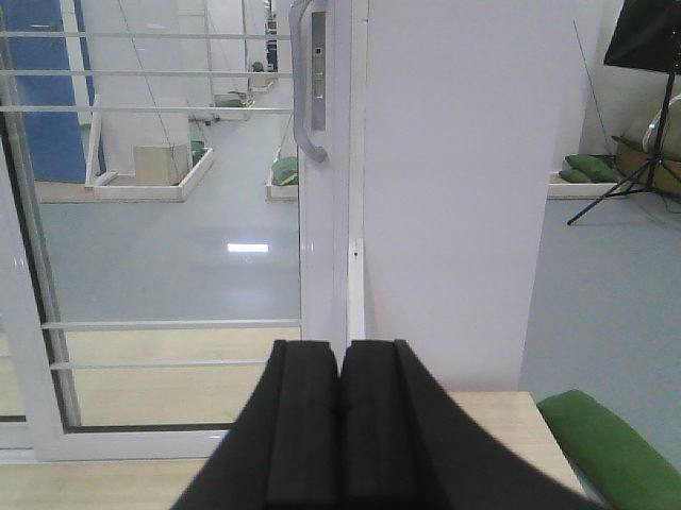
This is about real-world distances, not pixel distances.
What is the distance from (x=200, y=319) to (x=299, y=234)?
0.318 m

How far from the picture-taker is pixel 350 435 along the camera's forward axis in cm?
8.3

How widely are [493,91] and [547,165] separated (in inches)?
7.55

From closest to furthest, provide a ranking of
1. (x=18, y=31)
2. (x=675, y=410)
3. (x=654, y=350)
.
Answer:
(x=18, y=31), (x=675, y=410), (x=654, y=350)

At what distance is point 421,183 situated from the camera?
1.164 meters

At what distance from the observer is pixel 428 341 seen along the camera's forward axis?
1.280 m

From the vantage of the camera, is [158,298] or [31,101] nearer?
[31,101]

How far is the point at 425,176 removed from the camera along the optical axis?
116.1cm

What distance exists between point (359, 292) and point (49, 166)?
702 millimetres

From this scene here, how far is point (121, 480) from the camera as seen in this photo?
126.3cm

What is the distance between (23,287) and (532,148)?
3.816 feet

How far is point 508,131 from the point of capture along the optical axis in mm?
1135

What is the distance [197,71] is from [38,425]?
3.162ft

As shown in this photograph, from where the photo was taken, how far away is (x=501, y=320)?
1256 mm

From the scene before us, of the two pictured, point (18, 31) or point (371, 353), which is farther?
point (18, 31)

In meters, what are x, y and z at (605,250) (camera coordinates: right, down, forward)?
(1.273, 0.052, 2.504)

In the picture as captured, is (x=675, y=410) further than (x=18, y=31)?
Yes

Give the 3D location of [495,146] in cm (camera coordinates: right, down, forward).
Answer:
(34.4, -20.3, 114.6)

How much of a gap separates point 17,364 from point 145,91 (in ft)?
2.408

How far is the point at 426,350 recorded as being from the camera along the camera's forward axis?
1284mm

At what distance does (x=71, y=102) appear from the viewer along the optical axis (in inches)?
42.04

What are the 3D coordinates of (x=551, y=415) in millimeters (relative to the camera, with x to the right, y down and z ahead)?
(556, 458, 1372)

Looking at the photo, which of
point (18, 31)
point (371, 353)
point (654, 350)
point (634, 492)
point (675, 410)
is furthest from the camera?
point (654, 350)
